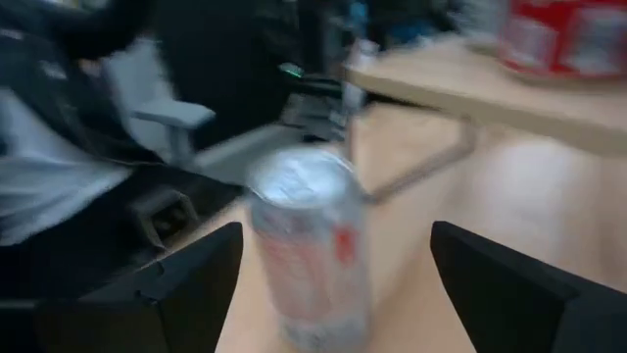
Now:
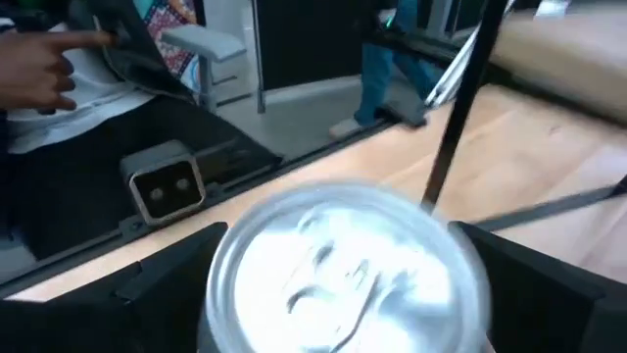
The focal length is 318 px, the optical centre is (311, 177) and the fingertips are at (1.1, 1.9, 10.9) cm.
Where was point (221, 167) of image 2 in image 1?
[203, 201]
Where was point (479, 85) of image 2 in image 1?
[365, 105]
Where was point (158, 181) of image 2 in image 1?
[163, 218]
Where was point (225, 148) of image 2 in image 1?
[204, 186]
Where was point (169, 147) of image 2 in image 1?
[166, 191]
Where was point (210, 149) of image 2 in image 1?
[193, 190]
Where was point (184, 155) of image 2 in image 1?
[180, 195]
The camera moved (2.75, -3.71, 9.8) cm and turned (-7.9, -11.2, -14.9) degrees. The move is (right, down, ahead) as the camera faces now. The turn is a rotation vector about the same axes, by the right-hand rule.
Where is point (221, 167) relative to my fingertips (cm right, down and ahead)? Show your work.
Same point in image 1: (203, 201)
Lens distortion: small
Corrected for the turn = (203, 201) rotated by (7.9, 11.2, 14.9) degrees = (271, 138)
Disparity in x = 271 - 221 = 50 px
Pixels from centre = 271 - 311 = -40 px
Depth = (focal length * move right - pixels from centre * move ahead) / disparity = (318 * 2.75 - (-40) * 9.8) / 50 = (874.5 - (-392)) / 50 = 1266.5 / 50 = 25.3 cm
Right of the camera = (x - centre x) * depth / focal length = (221 - 311) * 25.3 / 318 = -7.2 cm
Down from the camera = (y - centre y) * depth / focal length = (167 - 177) * 25.3 / 318 = -0.8 cm
From the fingertips = (right, down, depth) - fingertips = (-7.2, -0.8, 25.3) - (1.1, 1.9, 10.9) = (-8.3, -2.7, 14.4) cm
Between the fingers? no
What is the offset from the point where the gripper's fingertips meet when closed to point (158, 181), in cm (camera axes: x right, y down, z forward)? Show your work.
Same point in image 1: (163, 218)
Lens distortion: small
Corrected for the turn = (163, 218) rotated by (7.9, 11.2, 14.9) degrees = (233, 144)
Disparity in x = 233 - 158 = 75 px
Pixels from centre = 233 - 311 = -78 px
Depth = (focal length * move right - pixels from centre * move ahead) / disparity = (318 * 2.75 - (-78) * 9.8) / 75 = (874.5 - (-764.4)) / 75 = 1638.9 / 75 = 21.9 cm
Right of the camera: about -10.7 cm
Down from the camera: about 0.3 cm
From the fingertips = (right, down, depth) - fingertips = (-10.7, 0.3, 21.9) - (1.1, 1.9, 10.9) = (-11.8, -1.6, 11.0) cm
Between the fingers? no
